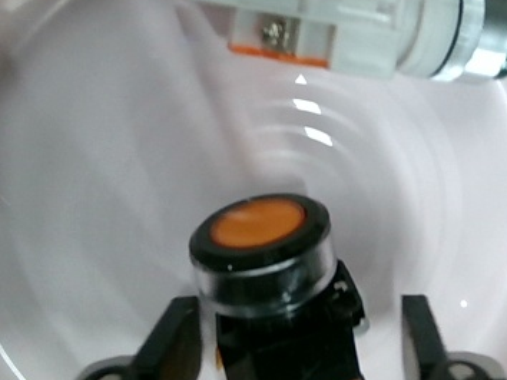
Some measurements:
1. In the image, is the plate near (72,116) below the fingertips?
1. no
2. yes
1
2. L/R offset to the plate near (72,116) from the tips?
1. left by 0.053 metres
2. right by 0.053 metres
1
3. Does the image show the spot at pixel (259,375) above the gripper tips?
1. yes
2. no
2
